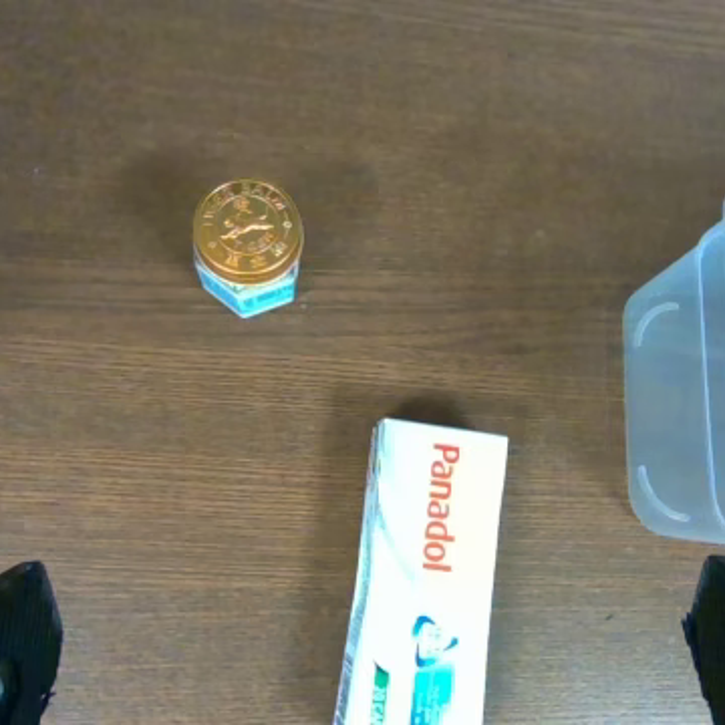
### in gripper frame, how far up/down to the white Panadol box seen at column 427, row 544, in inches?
It's 4in down.

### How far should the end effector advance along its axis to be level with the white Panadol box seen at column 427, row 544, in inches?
That'd be 5in.

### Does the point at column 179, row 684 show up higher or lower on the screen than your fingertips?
The point at column 179, row 684 is lower in the picture.

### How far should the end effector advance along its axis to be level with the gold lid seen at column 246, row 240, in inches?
That'd be 6in.

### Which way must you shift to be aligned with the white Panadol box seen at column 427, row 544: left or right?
My answer: right.

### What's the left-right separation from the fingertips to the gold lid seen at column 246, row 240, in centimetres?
That's 5cm to the left.

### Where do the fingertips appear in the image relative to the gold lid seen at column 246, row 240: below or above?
In the image, the fingertips are below the gold lid seen at column 246, row 240.

